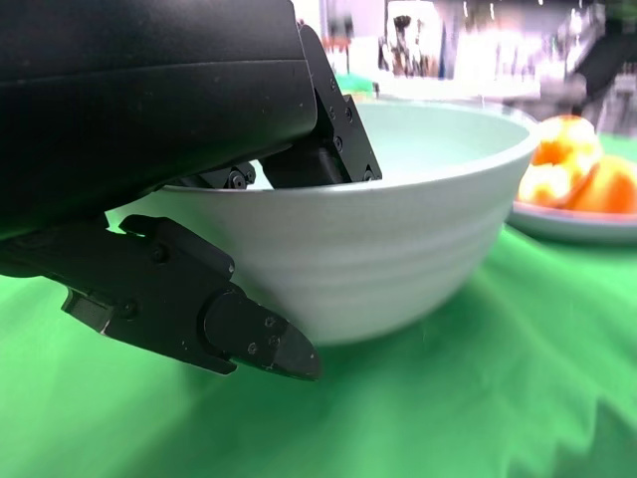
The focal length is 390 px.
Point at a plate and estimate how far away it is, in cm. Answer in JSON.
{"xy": [578, 224], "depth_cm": 28.0}
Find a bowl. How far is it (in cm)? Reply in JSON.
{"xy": [398, 260], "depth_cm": 12.6}
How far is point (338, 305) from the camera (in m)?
0.135
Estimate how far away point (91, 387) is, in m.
0.161
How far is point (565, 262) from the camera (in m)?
0.255
